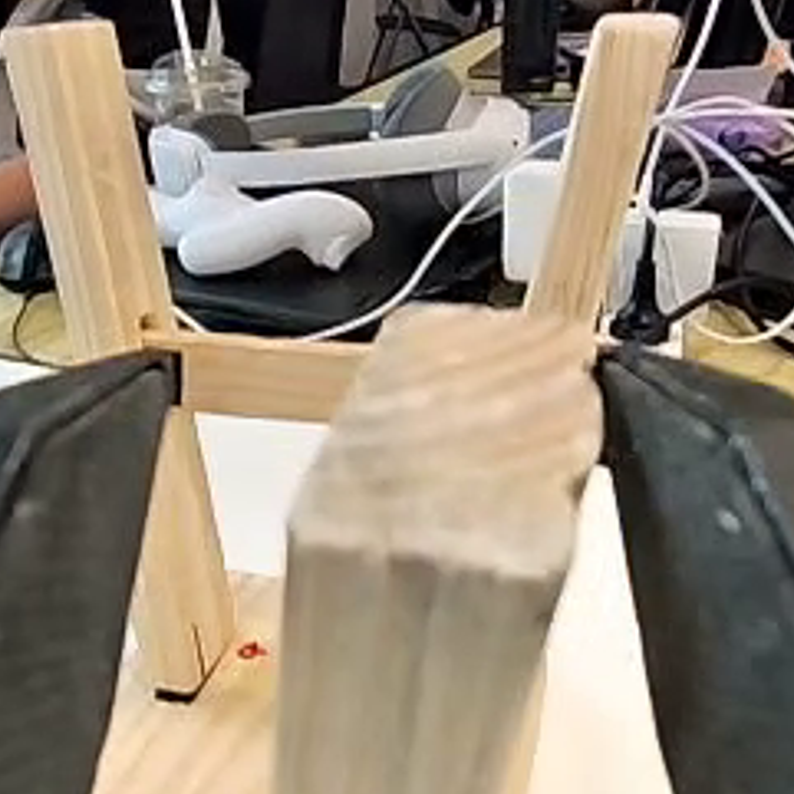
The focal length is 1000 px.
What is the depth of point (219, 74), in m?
0.882
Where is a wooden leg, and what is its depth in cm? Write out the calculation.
Location: (429, 551)
Opposite edges: (283, 650), (522, 711)
Apparent size = √((522 − 283)² + (711 − 650)²) = 247 px
Actual size ≈ 2.3 cm
Depth = focal length × actual size ÷ apparent size = 1000 × 2.3 ÷ 247 = 9.3 cm
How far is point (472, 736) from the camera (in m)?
0.095
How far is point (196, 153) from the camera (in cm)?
73.2
